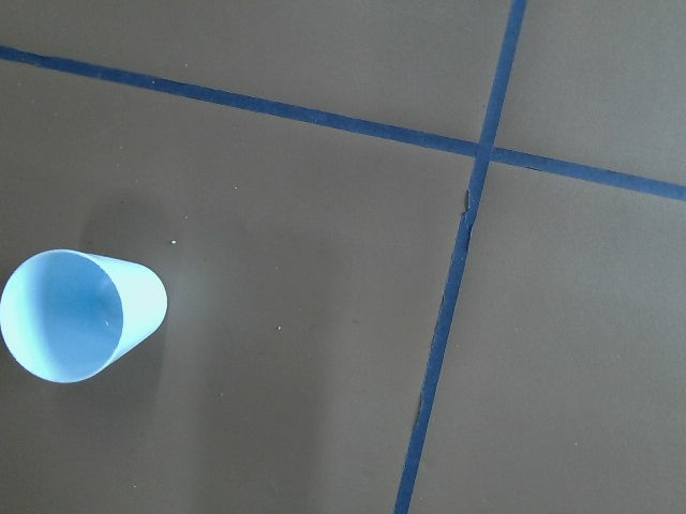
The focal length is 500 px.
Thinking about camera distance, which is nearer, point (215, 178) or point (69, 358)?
point (69, 358)

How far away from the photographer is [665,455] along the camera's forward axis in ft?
1.14

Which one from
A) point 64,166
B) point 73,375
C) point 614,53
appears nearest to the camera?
point 73,375

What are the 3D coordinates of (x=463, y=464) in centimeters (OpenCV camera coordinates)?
(8.5, 15.0, 35.5)

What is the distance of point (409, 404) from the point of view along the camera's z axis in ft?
1.17

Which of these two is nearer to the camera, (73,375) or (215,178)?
(73,375)

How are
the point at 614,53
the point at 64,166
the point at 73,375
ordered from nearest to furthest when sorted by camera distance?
the point at 73,375
the point at 614,53
the point at 64,166

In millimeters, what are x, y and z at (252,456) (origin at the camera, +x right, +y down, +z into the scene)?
(-68, 148, 365)

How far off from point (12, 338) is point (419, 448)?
272mm

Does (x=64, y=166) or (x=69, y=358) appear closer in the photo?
(x=69, y=358)

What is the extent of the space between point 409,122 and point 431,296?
4.90 inches

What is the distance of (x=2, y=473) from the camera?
0.38m

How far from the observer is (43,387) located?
0.37 metres

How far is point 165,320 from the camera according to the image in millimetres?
367

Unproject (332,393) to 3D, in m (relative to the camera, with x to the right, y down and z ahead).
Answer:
(-0.008, 0.100, 0.360)

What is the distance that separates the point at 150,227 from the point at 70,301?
0.242 feet

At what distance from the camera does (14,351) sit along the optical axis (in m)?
0.29

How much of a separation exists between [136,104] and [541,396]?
1.184ft

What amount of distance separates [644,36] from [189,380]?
40.5 centimetres

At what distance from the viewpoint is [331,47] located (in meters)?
0.35

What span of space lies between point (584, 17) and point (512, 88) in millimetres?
68

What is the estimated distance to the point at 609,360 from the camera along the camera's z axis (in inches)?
13.66

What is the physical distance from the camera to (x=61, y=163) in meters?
0.37
